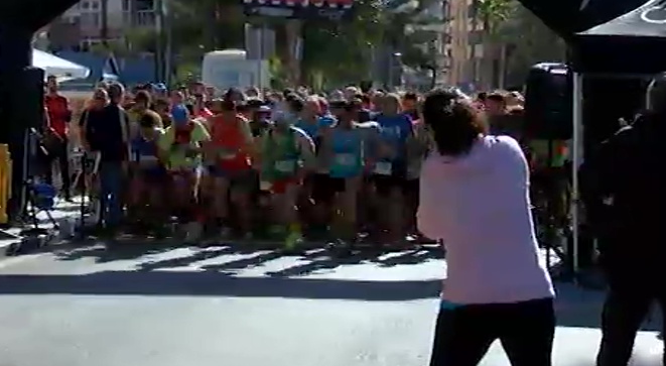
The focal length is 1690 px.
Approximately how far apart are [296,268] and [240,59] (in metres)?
24.1

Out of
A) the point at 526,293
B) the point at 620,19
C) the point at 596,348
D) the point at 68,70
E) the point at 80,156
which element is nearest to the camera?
the point at 526,293

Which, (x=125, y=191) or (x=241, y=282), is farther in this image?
(x=125, y=191)

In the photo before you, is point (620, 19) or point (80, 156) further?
point (80, 156)

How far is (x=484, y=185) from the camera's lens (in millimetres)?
6343

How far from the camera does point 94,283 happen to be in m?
14.3

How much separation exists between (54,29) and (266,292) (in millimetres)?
63112

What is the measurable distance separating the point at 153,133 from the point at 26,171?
1930 millimetres

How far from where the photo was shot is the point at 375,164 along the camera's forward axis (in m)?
17.9

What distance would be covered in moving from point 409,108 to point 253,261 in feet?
12.1

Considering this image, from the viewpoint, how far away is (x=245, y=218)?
1859 centimetres

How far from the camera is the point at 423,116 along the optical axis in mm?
6509

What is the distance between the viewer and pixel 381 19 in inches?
2124

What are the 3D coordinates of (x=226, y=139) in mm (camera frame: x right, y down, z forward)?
(-1174, -476, 18573)

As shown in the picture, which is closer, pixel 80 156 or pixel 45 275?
pixel 45 275

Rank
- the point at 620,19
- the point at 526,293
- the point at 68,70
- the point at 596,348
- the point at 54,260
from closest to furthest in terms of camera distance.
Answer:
the point at 526,293 → the point at 596,348 → the point at 620,19 → the point at 54,260 → the point at 68,70

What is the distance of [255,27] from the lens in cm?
4293

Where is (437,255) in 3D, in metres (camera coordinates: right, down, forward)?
(1.07, 0.74, 17.31)

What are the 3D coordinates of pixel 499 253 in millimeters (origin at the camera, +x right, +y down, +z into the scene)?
(618, 262, 6324)

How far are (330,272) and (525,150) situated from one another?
2.30m

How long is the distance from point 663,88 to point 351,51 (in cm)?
4613

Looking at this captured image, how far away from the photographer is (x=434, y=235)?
6.53 metres

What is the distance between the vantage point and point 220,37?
4970 centimetres
